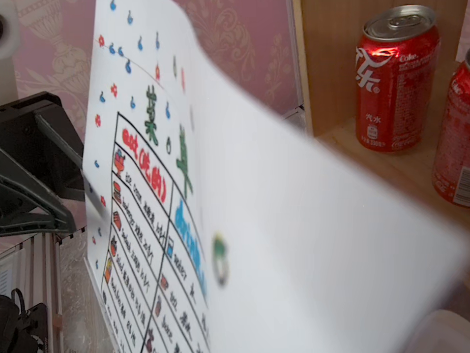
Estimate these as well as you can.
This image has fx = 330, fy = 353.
The real-world width of the red cola can @ (398, 47) is close to 64 mm.
